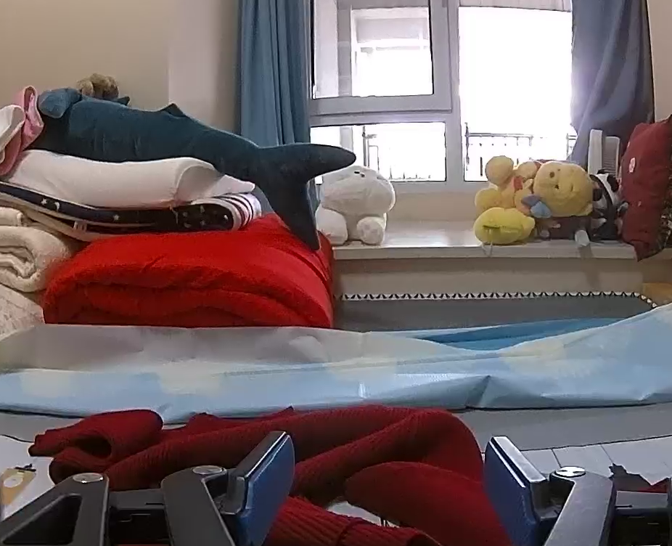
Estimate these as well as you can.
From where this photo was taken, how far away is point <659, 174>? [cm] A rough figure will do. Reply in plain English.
The depth is 123 cm.
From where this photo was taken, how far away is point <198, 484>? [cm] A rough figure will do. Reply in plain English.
The depth is 9 cm.
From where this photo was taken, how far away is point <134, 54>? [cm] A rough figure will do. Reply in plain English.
The depth is 142 cm.
